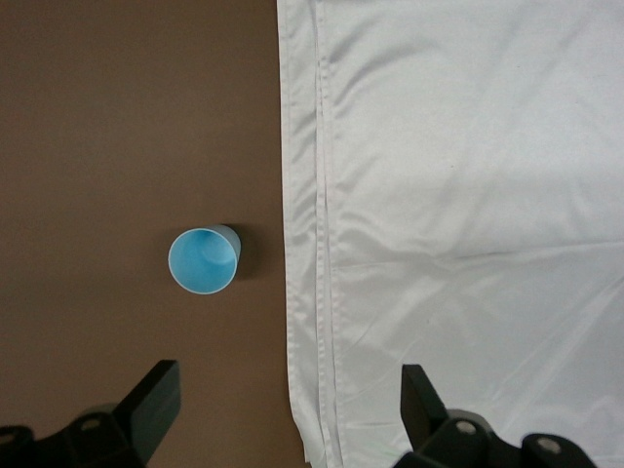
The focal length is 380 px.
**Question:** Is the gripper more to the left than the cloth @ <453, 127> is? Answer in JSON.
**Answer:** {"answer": true}

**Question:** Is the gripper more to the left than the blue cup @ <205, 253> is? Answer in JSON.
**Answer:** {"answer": false}

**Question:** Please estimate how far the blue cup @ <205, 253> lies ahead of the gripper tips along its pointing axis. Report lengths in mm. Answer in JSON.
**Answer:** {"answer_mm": 340}

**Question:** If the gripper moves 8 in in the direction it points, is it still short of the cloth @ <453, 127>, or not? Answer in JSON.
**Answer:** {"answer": true}

